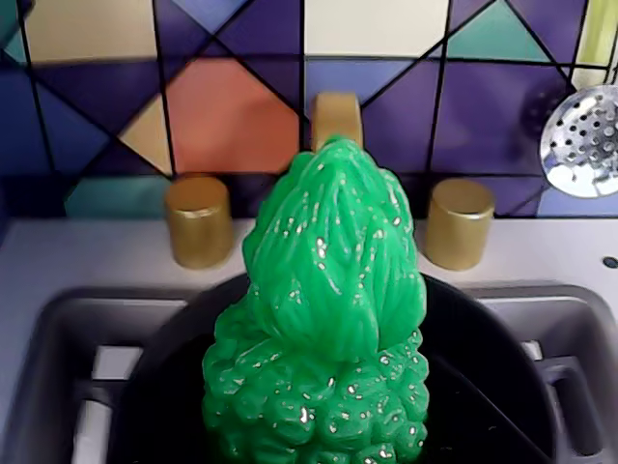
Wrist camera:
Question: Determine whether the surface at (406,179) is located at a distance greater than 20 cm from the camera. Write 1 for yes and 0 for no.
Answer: 1

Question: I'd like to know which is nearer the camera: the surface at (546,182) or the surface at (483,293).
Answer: The surface at (483,293)

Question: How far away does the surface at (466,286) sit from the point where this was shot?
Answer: 24.8 cm

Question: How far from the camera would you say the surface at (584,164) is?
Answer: 25.1 cm

